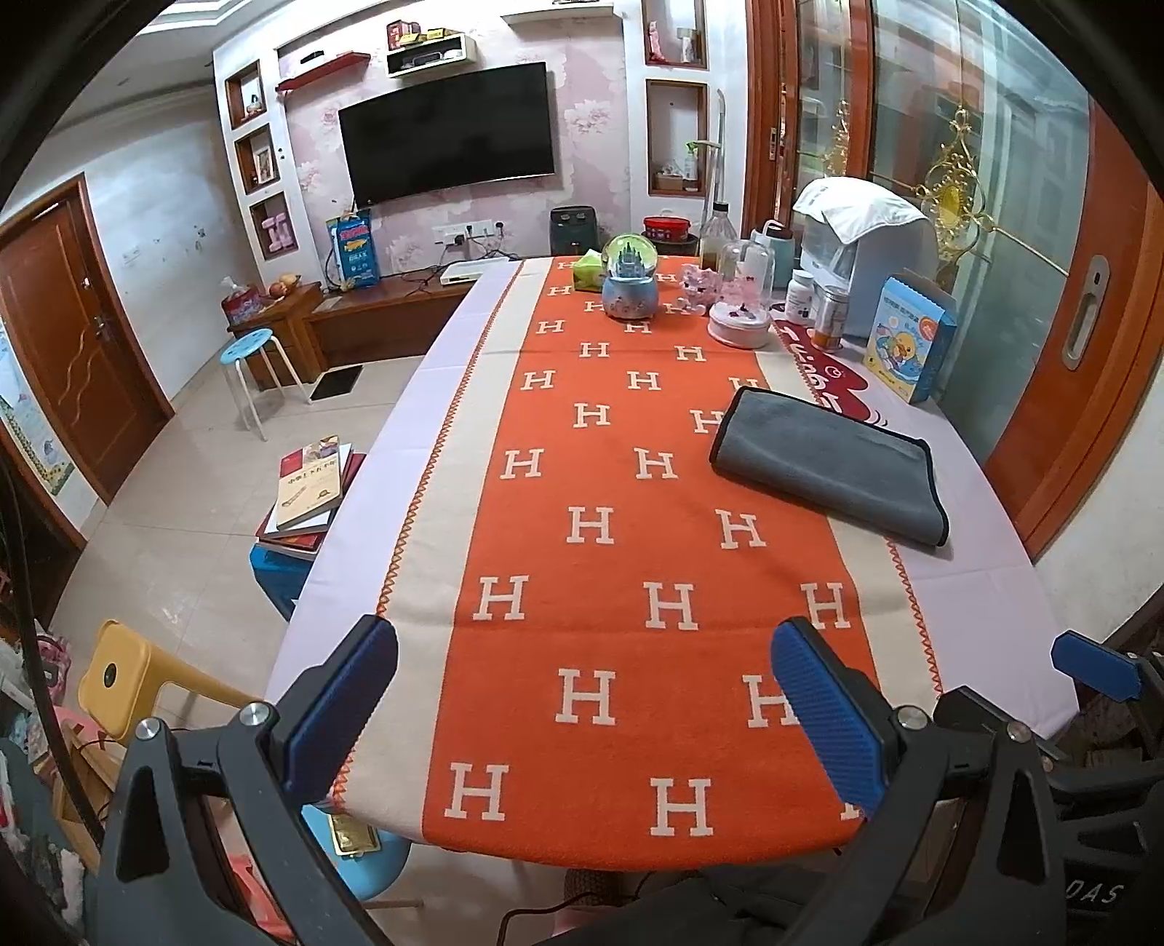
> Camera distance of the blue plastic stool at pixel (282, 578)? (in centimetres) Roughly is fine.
77
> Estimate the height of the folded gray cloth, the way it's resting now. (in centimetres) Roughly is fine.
3
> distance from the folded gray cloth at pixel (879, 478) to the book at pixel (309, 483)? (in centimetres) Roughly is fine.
97
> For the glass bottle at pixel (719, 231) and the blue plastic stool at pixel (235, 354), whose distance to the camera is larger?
blue plastic stool
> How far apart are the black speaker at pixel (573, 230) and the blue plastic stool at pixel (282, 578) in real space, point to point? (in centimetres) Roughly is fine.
192
